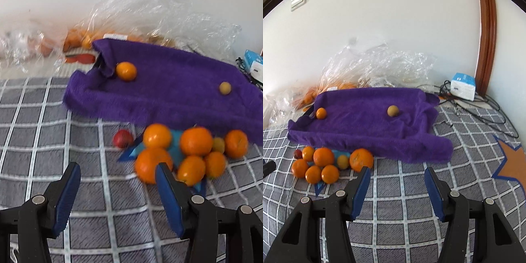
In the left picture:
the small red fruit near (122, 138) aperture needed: 1.0 in
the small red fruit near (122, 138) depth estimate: 7.7 in
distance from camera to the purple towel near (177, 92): 11.3 in
